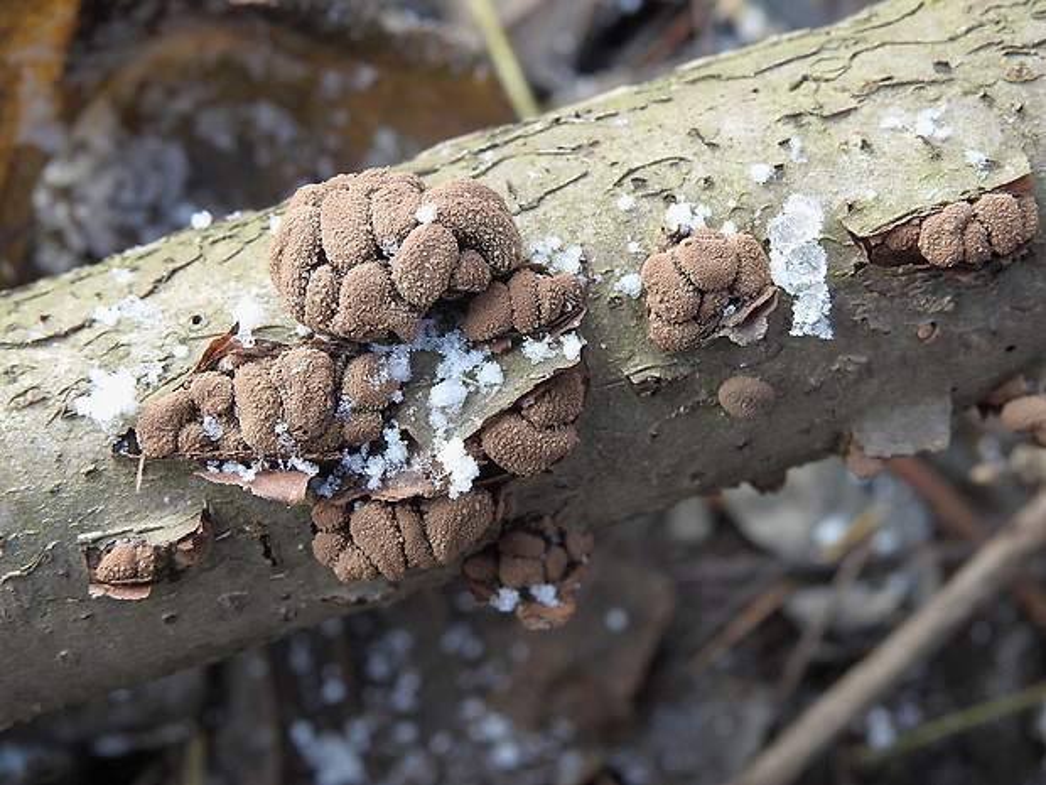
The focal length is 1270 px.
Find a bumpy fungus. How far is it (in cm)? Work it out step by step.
Pixel: (387, 250)
Opposite edges: (269, 270), (515, 230)
Apparent size = √((515 − 269)² + (270 − 230)²) = 249 px
True size ≈ 1.9 cm
Depth = focal length × true size / apparent size = 1270 × 1.9 / 249 = 9.7 cm
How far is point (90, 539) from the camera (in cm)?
10.3
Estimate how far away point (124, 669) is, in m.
0.113
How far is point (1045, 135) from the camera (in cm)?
10.8
